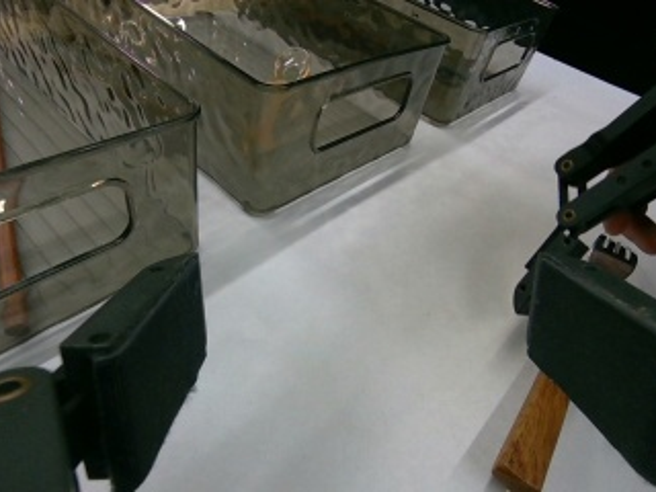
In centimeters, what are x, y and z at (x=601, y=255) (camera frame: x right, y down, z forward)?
(15.5, 0.5, 24.9)

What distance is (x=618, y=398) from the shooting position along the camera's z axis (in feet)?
0.210

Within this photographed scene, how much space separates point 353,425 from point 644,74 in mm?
676

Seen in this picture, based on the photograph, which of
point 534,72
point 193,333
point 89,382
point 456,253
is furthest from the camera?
point 534,72

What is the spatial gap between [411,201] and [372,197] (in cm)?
2.5

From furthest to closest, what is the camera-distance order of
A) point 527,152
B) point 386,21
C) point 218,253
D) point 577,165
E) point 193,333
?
point 527,152
point 386,21
point 218,253
point 577,165
point 193,333

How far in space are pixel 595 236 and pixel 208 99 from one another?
25.4 cm

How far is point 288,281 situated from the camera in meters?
0.216

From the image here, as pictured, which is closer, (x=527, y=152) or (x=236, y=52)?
(x=527, y=152)

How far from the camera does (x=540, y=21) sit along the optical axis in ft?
1.219

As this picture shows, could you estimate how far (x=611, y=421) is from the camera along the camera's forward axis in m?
0.066

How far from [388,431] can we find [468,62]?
10.41 inches

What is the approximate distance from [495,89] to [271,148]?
0.868 ft

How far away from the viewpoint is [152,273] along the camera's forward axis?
0.088m

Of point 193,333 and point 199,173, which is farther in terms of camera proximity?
point 199,173

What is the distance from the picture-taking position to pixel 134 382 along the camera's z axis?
6.9 cm

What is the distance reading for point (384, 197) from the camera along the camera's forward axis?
0.278 meters

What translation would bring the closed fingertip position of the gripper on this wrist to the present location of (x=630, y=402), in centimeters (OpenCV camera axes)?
(3.2, 1.5, -5.2)

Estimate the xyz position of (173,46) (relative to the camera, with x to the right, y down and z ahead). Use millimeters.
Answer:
(-77, -100, 222)

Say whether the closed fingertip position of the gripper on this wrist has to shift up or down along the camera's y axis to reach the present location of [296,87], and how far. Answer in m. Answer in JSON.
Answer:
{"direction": "up", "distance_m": 0.078}

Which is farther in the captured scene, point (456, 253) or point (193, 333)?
point (456, 253)

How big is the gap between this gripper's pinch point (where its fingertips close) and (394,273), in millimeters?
122

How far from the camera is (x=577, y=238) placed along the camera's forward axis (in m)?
0.189

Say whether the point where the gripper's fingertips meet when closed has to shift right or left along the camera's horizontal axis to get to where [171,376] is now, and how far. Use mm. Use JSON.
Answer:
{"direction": "left", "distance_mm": 40}

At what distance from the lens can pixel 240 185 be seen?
23.7cm

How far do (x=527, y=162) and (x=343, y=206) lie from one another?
16.9 cm

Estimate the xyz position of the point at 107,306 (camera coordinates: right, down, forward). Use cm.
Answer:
(-3.8, 1.0, 7.6)
